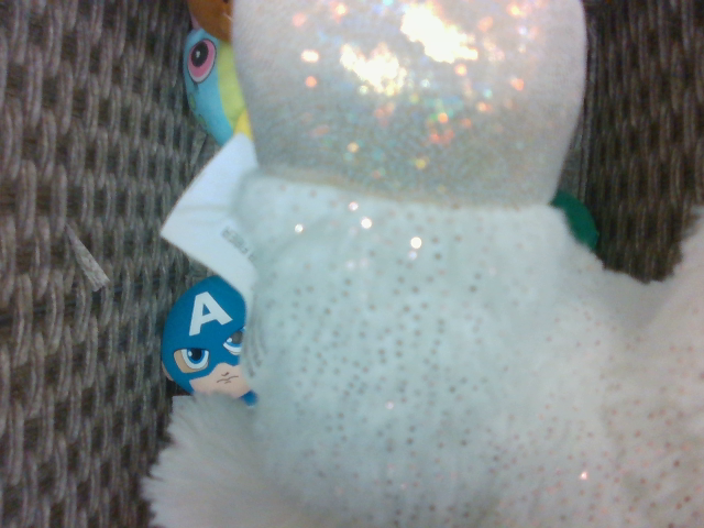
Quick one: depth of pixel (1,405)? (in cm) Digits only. 17.0
